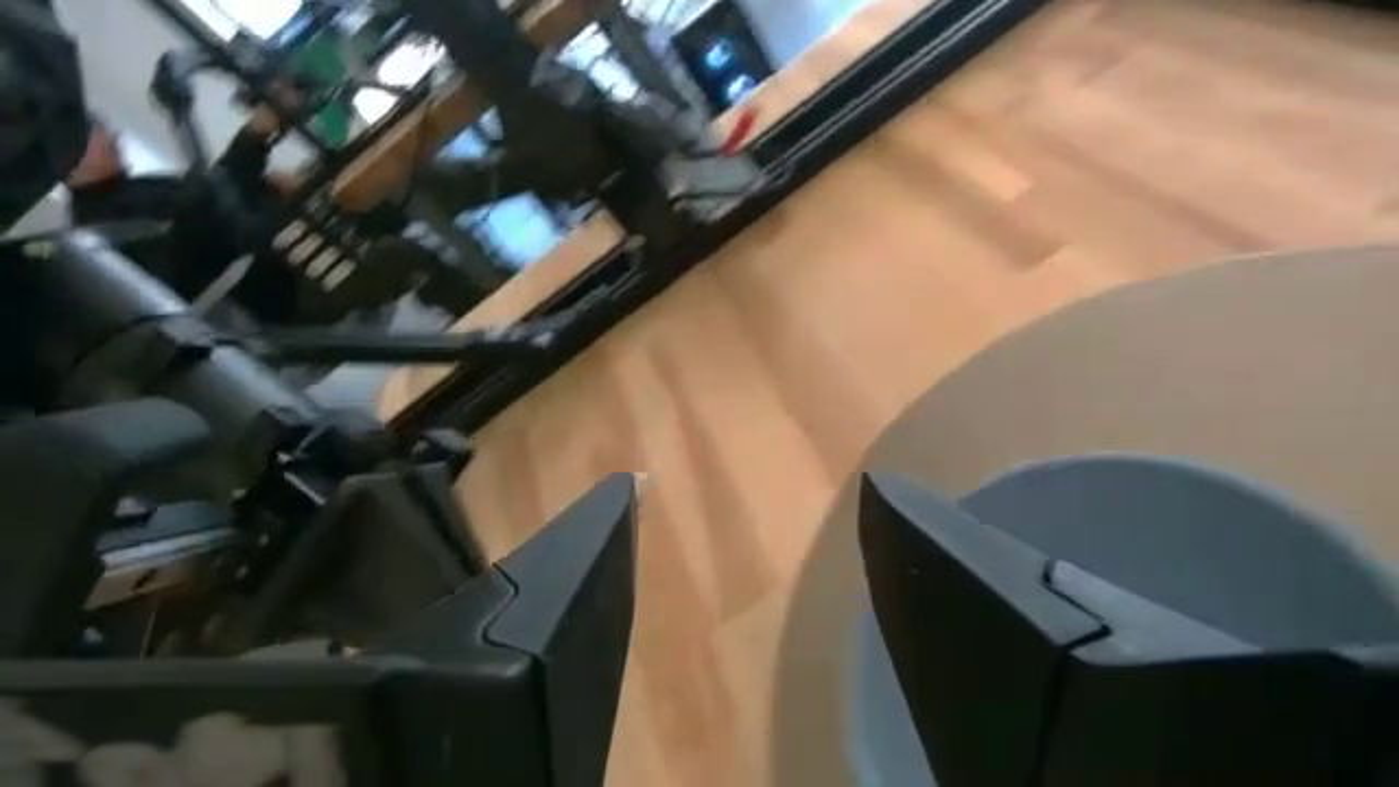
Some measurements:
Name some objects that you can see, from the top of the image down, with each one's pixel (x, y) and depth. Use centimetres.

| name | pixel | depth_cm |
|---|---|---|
| black metal rail | [947, 33] | 51.8 |
| beige round plate | [1282, 370] | 28.1 |

